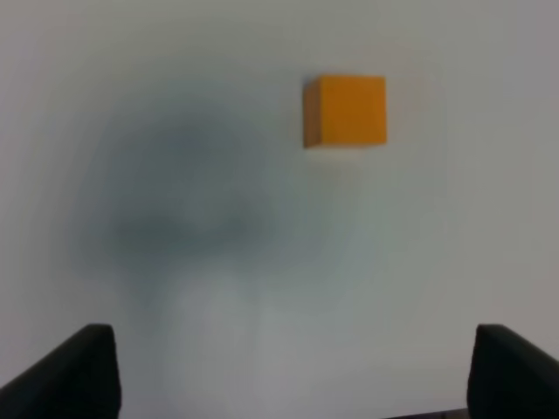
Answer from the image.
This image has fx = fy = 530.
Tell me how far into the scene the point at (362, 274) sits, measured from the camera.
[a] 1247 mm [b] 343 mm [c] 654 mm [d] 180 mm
b
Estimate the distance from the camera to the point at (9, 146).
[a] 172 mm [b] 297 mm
b
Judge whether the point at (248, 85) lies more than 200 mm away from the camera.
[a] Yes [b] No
a
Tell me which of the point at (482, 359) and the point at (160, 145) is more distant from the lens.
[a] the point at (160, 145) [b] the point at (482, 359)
a
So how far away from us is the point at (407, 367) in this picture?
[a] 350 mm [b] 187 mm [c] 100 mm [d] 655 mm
a
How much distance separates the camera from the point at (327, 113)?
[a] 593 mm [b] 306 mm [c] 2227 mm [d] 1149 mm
b
